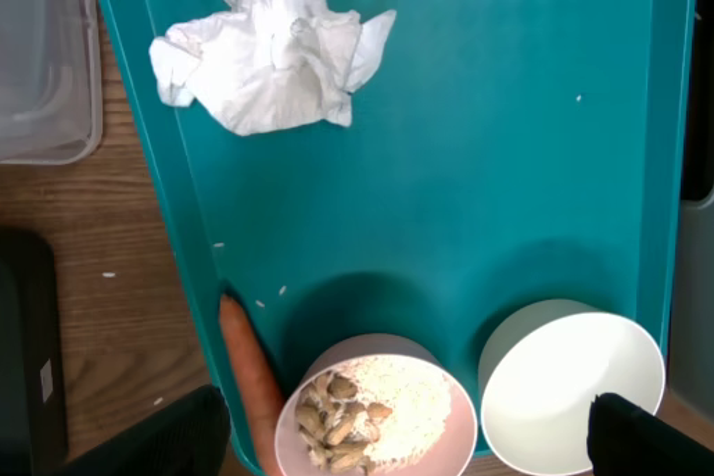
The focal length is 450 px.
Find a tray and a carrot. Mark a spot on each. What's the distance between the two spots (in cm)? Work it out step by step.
Tray: at (456, 210), depth ≈ 27.6 cm
Carrot: at (257, 382), depth ≈ 27.4 cm
Difference across the image ≈ 16.1 cm
Depth difference = 27.6 - 27.4 = 0.2 cm
Distance = sqrt(difference across the image^2 + depth difference^2) = sqrt(16.1^2 + 0.2^2) = 16.1 cm
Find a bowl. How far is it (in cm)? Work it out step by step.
Location: (570, 353)
Edges: (490, 444), (631, 321)
Span in the image = sqrt((631 - 490)^2 + (444 - 321)^2) = 187 px
Actual span ≈ 11.6 cm
Distance from the camera = focal length * actual span / span in the image = 450 * 11.6 / 187 = 27.9 cm
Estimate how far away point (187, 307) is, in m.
0.275
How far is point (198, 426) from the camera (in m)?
0.083
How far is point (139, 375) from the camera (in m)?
0.285
